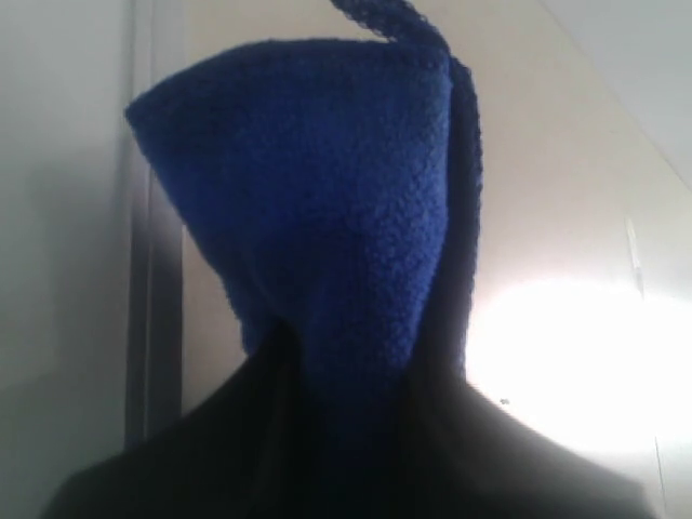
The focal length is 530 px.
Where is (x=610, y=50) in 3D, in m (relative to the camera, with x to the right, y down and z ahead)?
(0.249, -0.173, 0.503)

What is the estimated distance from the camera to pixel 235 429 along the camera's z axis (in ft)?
0.23

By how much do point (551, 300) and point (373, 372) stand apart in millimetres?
290

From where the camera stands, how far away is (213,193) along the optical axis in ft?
0.32

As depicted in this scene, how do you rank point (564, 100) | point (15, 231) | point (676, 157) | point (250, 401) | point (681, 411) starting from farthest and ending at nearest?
point (676, 157) > point (681, 411) > point (564, 100) > point (15, 231) > point (250, 401)

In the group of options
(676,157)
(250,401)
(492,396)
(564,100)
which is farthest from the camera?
(676,157)

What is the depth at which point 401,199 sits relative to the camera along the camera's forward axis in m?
0.09

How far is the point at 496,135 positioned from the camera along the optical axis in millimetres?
329

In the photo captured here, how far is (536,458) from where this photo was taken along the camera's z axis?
6.3cm

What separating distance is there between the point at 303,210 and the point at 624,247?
501 millimetres

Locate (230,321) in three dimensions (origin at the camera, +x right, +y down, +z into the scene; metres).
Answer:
(-0.032, 0.025, 0.152)

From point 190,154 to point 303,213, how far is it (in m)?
0.02

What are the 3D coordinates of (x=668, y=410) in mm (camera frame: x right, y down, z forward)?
(316, 170, 523)

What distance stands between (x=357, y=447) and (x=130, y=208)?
8.4 centimetres

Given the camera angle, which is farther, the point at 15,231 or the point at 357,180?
the point at 15,231

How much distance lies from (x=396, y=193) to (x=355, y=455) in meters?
0.04

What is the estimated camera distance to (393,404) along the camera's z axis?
8.2 centimetres

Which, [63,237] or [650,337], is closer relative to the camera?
[63,237]

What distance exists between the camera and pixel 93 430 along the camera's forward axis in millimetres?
119

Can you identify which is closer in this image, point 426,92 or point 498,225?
point 426,92

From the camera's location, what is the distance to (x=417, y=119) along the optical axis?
9.5cm

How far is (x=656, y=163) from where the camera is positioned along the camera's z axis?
709mm

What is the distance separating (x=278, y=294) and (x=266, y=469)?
44 mm
